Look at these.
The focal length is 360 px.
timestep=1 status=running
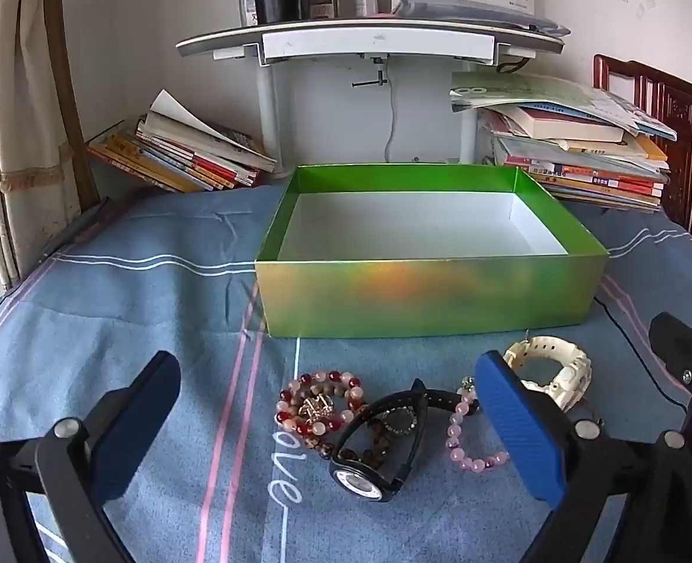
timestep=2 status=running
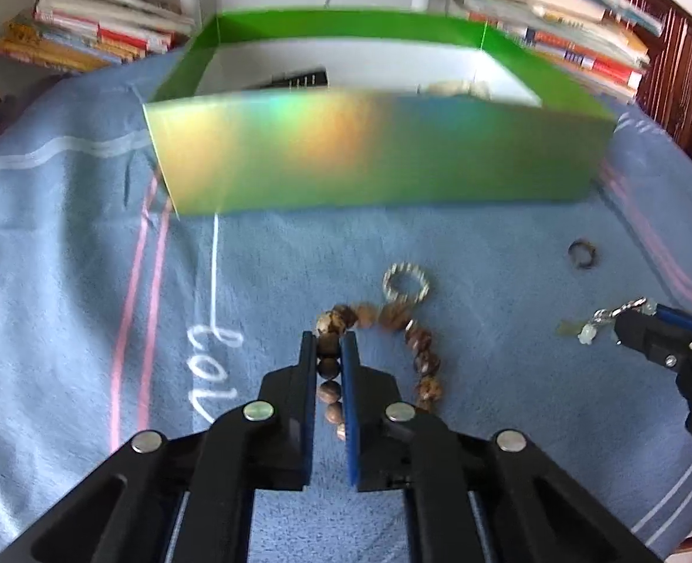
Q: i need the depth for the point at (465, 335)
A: 160 mm
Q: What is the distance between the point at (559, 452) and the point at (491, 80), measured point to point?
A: 329 mm
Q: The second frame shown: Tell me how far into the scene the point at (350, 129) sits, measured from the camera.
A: 158 mm
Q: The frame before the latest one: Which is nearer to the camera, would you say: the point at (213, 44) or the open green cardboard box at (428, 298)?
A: The open green cardboard box at (428, 298)
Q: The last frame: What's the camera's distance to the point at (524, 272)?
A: 184 mm
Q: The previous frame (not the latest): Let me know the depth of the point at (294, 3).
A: 323 mm
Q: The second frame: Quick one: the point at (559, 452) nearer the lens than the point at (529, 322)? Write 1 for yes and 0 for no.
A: 1
